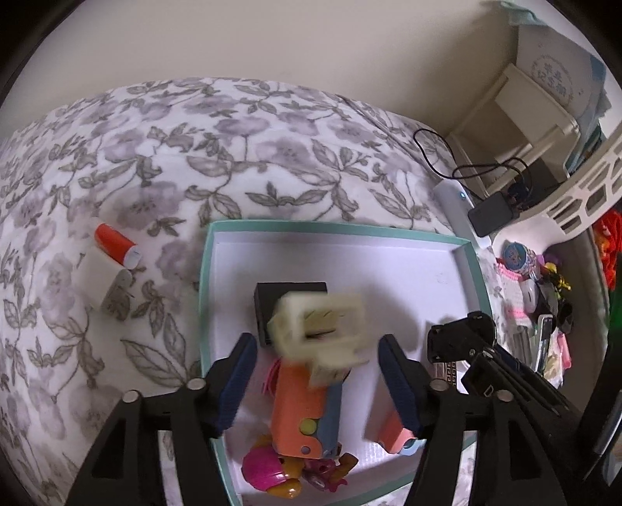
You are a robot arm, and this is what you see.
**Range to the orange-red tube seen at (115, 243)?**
5.4 in

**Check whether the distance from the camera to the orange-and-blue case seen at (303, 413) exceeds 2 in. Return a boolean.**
true

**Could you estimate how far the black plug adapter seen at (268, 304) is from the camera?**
6.0 in

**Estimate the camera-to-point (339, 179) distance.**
9.9 in

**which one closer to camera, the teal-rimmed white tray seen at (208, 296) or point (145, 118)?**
the teal-rimmed white tray seen at (208, 296)

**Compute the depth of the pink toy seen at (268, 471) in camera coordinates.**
4.2 in

